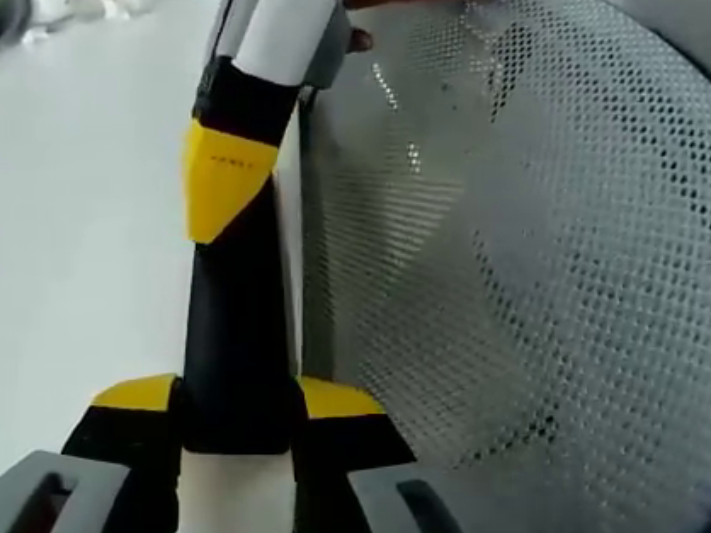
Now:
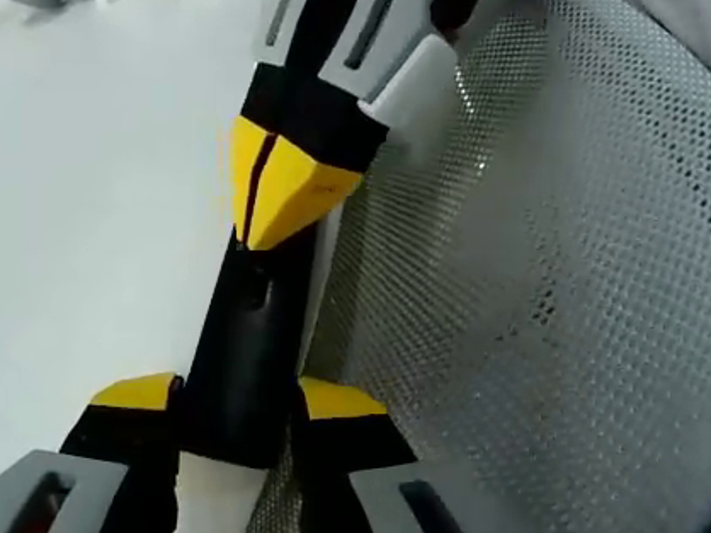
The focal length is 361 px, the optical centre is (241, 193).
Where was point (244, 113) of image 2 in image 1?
[191, 122]
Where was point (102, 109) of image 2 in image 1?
[47, 147]
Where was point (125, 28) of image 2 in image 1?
[55, 67]
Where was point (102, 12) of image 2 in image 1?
[31, 55]
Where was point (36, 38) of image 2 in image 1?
out of view
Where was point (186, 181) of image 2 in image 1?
[141, 201]
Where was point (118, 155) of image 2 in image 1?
[70, 188]
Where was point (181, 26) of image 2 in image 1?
[109, 58]
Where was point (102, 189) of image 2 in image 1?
[61, 223]
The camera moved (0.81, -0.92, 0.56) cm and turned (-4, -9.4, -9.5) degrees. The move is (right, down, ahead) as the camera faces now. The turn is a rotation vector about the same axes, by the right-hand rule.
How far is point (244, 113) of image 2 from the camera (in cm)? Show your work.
Same point in image 1: (191, 122)
Lens distortion: small
With the camera's turn undone = (191, 122) rotated by (4, 9.4, 9.5) degrees = (265, 94)
Parallax in x = 265 − 244 = 21 px
Pixels from centre = 265 − 241 = 24 px
Depth = (focal length × move right − pixels from centre × move ahead) / parallax = (361 × 0.81 − 24 × 0.56) / 21 = (292.41 − 13.44) / 21 = 278.97 / 21 = 13.3 cm
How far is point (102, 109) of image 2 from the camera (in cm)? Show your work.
Same point in image 1: (47, 147)
Lens distortion: too large to triangulate
Estimated depth ≈ 24.7 cm
